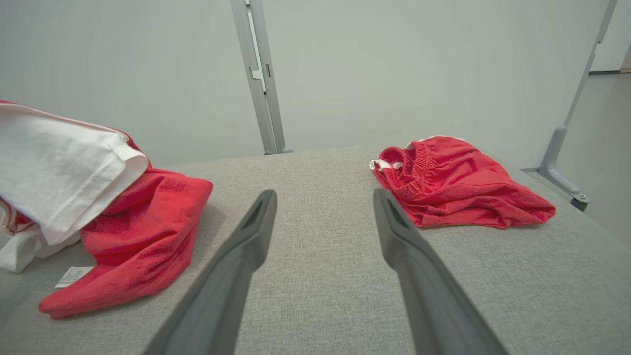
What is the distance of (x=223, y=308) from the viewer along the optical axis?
0.061m

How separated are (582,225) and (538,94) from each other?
72.1 centimetres

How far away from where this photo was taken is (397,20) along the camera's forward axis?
2.135ft

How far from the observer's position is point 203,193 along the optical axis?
0.897 ft

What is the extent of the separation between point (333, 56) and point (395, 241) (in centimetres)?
71.6

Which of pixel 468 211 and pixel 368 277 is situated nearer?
pixel 368 277

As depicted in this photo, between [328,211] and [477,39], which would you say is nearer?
[328,211]

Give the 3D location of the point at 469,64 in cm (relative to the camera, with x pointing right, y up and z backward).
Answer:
(46.2, 33.5, -70.8)

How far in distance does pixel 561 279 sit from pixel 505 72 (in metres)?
0.750

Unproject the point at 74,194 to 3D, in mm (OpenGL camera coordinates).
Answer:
(-233, -17, -227)

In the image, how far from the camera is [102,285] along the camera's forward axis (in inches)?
7.93

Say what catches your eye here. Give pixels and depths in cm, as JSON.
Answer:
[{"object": "garment", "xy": [143, 231], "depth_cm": 24.3}]

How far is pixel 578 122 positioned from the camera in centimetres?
77.7

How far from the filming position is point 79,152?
22.6cm

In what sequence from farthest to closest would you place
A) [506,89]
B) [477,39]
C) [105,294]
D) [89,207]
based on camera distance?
[506,89] → [477,39] → [89,207] → [105,294]

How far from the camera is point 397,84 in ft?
2.415

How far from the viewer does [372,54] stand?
27.34 inches

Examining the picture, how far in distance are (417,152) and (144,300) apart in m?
0.341
